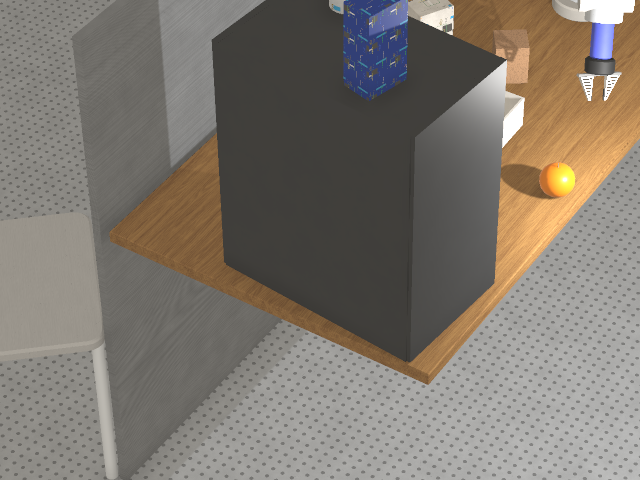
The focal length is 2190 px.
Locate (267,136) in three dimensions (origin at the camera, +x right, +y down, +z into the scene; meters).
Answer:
(-0.099, -0.195, 4.108)

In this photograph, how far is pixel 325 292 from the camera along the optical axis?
4.263 meters

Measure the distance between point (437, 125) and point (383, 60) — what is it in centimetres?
15.0

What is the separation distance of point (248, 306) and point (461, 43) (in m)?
1.369

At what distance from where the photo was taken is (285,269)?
430.7 cm

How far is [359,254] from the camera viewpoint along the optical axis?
4126 mm

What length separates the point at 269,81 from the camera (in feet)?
13.168

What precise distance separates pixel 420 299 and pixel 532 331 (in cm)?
129.0

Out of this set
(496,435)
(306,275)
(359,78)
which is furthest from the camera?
(496,435)

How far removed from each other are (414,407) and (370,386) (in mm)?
125

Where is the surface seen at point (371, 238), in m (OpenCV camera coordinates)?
(0.096, -0.003, 4.075)

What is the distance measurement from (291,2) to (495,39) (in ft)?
2.650

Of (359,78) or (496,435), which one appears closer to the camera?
(359,78)

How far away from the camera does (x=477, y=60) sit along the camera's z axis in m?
4.006

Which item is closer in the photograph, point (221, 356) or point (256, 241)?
point (256, 241)

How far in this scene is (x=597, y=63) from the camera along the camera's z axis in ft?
14.883

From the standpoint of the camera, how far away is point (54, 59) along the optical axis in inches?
244.97

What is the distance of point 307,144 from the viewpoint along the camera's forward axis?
4044 mm

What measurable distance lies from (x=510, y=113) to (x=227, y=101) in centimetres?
79.1

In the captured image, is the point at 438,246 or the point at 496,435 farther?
the point at 496,435

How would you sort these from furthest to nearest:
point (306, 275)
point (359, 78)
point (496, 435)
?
1. point (496, 435)
2. point (306, 275)
3. point (359, 78)

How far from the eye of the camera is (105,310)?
4.670 m

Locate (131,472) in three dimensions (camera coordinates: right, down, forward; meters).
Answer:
(-0.434, 0.535, 5.030)
